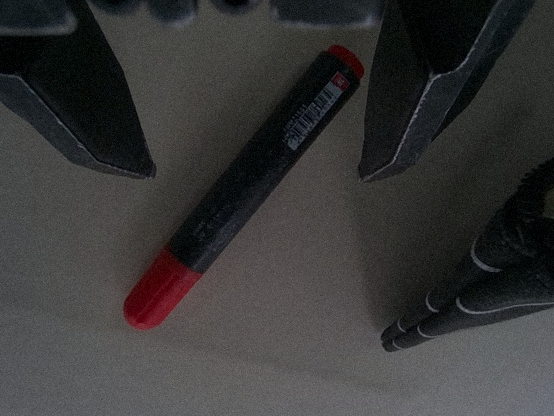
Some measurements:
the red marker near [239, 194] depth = 11.9 cm
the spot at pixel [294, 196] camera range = 13.2 cm
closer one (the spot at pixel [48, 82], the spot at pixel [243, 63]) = the spot at pixel [48, 82]
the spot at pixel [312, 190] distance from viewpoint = 13.3 cm
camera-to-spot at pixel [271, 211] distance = 13.2 cm
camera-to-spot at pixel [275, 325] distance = 13.9 cm
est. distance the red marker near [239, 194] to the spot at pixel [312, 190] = 3.0 cm
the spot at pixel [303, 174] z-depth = 13.1 cm
